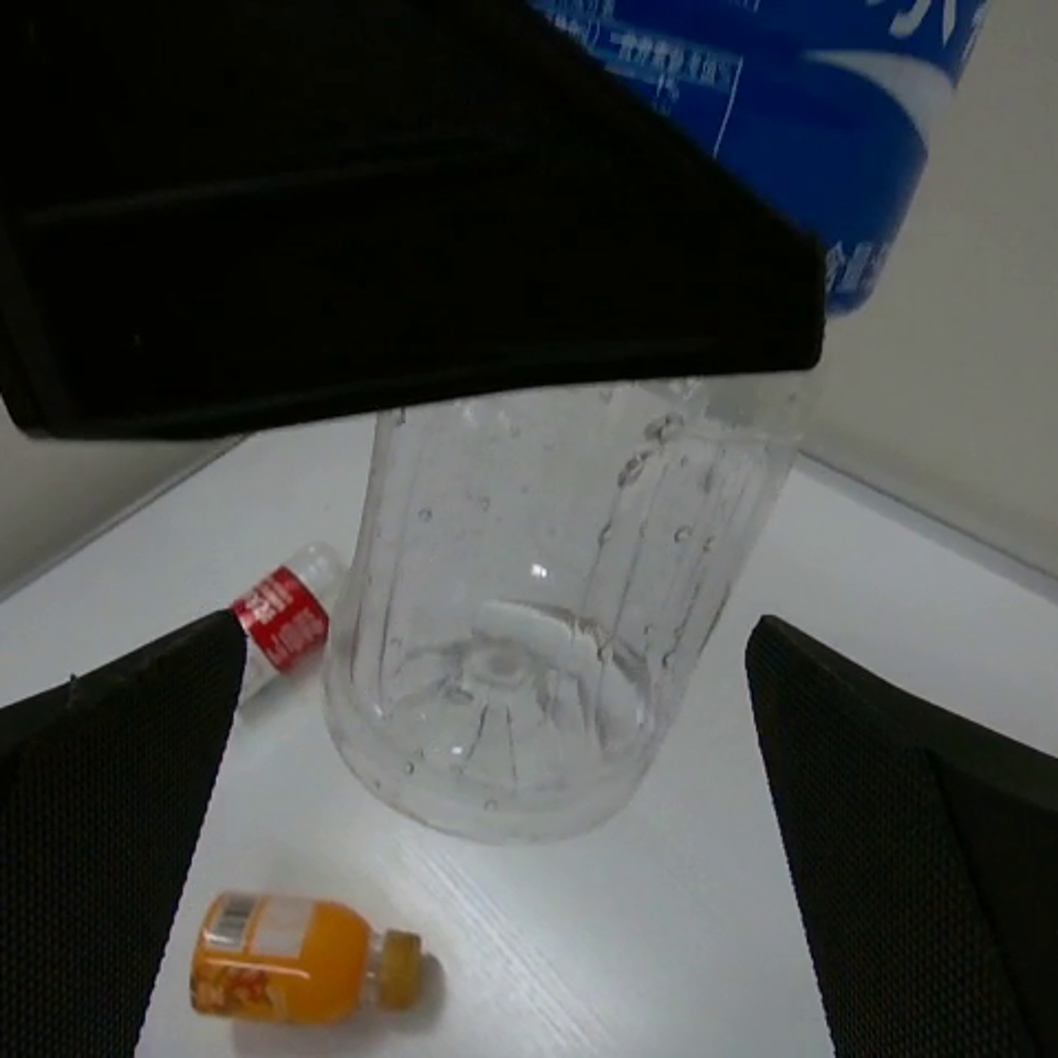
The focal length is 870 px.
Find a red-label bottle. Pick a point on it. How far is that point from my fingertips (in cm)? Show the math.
Where the fingertips would meet: pixel (492, 634), depth ≈ 14.9 cm
Red-label bottle: pixel (283, 618), depth ≈ 62.7 cm
Ahead = object depth - fingertip depth = 62.7 - 14.9 = 47.8 cm
Right of the fingertips ≈ -17.1 cm
Down from the fingertips ≈ 5.0 cm
Straight-line distance = √(ahead² + right² + down²) = √(47.8² + (-17.1)² + 5.0²) = 51.0 cm
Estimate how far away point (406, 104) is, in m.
0.08
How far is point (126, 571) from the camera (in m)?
0.77
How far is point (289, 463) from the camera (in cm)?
82.8
